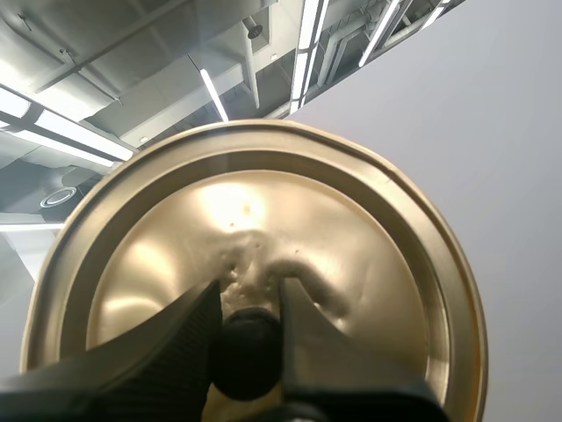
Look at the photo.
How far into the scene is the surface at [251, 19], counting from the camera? 2487 millimetres
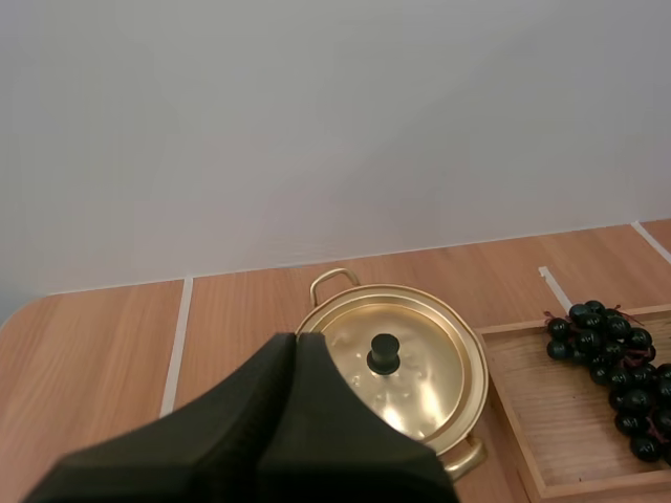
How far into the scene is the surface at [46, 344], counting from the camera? 467 millimetres
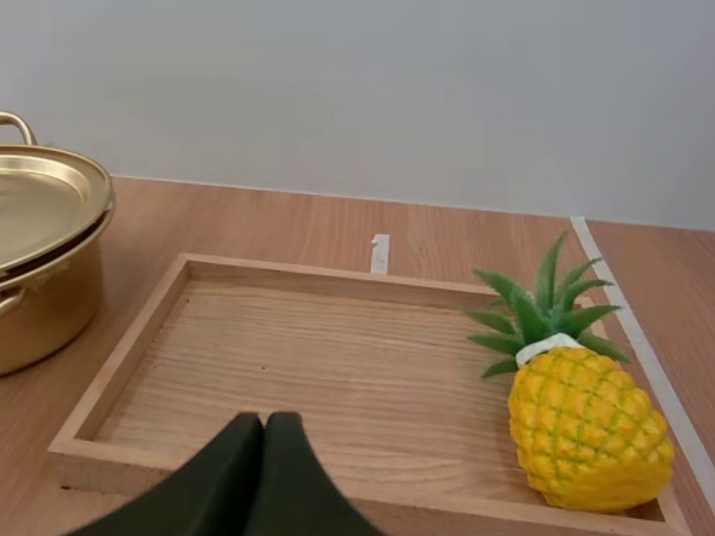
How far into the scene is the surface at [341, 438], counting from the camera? 258 millimetres
